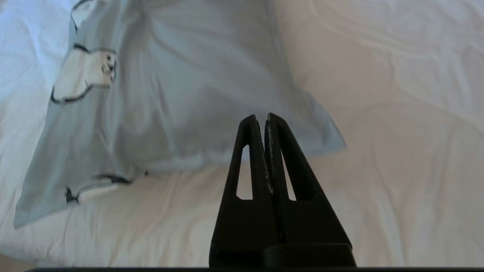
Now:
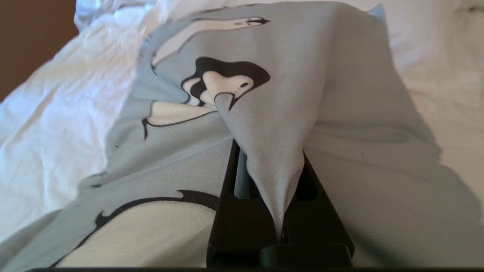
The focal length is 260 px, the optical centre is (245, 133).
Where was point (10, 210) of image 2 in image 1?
[12, 67]
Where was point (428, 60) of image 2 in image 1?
out of view
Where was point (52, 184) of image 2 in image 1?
[45, 45]
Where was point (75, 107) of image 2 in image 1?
out of view
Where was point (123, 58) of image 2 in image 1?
out of view
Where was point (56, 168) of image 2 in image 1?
[46, 33]
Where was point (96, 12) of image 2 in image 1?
out of view
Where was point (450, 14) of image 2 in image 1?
out of view
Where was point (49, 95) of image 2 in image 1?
out of view
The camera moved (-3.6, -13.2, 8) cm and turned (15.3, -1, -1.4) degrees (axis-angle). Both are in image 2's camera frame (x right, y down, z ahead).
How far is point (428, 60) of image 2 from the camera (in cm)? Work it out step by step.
Match in image 1: out of view, so can't triangulate
Estimated depth ≈ 52.4 cm
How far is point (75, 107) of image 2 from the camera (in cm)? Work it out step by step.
Match in image 1: out of view, so can't triangulate
Estimated depth ≈ 58.3 cm
